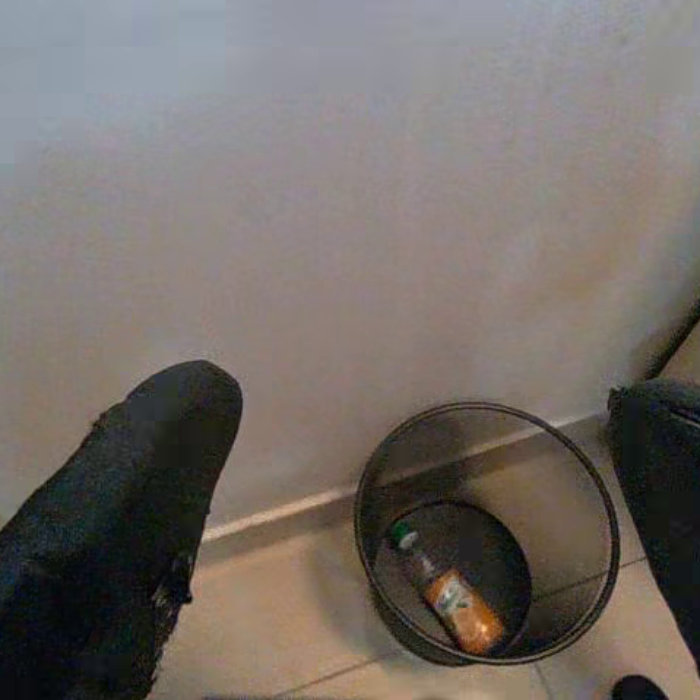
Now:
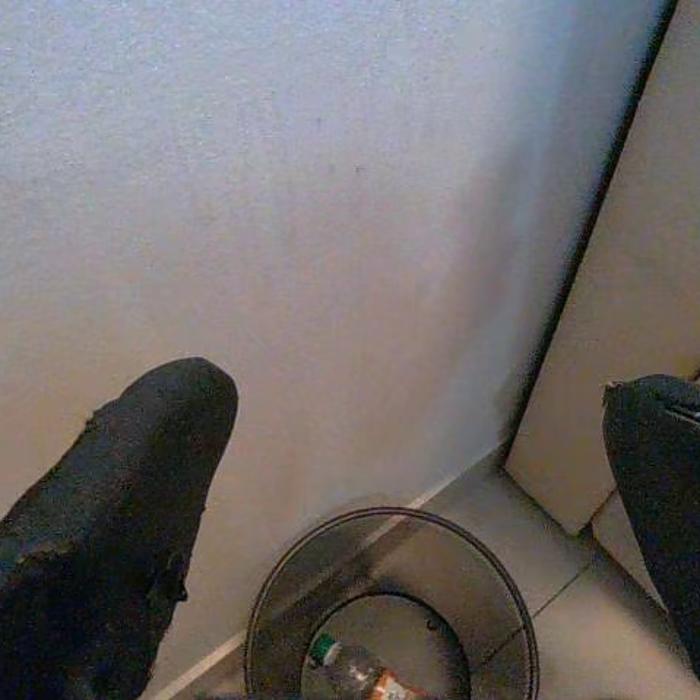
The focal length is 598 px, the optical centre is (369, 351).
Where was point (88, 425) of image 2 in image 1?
on the gripper
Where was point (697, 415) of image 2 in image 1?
on the gripper
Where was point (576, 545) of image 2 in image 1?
hidden
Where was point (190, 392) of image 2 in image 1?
on the gripper
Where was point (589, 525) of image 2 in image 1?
hidden
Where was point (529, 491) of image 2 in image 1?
hidden
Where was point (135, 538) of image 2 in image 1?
on the gripper
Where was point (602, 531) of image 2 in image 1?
hidden
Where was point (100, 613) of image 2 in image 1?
on the gripper
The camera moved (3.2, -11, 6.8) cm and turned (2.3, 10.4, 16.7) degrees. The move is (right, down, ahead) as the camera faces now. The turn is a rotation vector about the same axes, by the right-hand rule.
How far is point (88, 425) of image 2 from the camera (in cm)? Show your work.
Same point in image 1: it moves with the camera, so can't triangulate
Depth ≈ 7.6 cm
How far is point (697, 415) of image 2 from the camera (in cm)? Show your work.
Same point in image 1: it moves with the camera, so can't triangulate
Depth ≈ 7.8 cm
